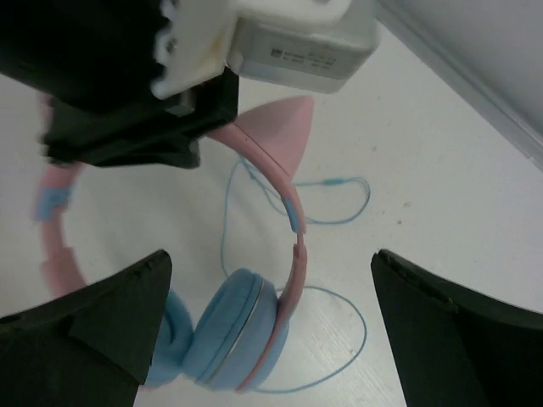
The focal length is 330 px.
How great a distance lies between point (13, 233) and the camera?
42.5cm

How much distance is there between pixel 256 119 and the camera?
19.2 centimetres

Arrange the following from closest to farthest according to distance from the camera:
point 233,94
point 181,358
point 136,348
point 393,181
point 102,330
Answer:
point 102,330 < point 136,348 < point 233,94 < point 181,358 < point 393,181

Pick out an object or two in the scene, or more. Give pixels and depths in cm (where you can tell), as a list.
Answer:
- thin teal cable (339, 182)
- ear cup (237, 331): 21.0 cm

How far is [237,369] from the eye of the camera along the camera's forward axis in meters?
0.212

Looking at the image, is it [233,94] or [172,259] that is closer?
[233,94]

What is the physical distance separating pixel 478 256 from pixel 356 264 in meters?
0.158

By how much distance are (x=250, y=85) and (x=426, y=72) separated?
263 millimetres

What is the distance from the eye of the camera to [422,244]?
0.429 metres

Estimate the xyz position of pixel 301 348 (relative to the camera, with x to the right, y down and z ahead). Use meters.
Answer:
(0.031, 0.169, 0.395)

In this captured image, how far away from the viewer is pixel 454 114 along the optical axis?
47.8 centimetres

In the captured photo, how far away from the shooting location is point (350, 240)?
1.408 feet

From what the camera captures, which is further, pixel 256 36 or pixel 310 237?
pixel 310 237

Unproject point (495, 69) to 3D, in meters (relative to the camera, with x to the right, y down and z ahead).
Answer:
(0.329, -0.204, 0.492)

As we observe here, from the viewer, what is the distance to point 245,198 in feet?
1.449

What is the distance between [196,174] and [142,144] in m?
0.307

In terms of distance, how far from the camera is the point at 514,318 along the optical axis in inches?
2.85

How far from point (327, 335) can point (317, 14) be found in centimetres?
37.8
